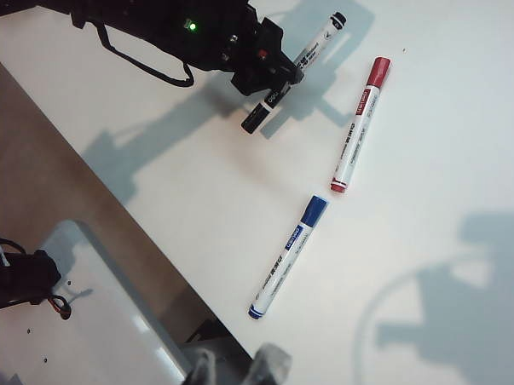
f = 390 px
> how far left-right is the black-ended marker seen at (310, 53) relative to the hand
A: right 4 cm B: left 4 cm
A
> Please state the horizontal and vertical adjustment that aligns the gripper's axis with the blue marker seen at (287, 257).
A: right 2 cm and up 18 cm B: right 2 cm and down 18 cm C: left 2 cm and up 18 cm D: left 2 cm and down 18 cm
B
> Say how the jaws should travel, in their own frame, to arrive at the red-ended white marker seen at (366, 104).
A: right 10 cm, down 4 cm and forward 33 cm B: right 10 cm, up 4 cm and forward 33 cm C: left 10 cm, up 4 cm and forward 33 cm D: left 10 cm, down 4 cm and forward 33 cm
A
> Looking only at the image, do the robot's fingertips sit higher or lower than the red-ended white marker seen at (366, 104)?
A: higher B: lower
B
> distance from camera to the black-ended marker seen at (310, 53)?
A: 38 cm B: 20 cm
A
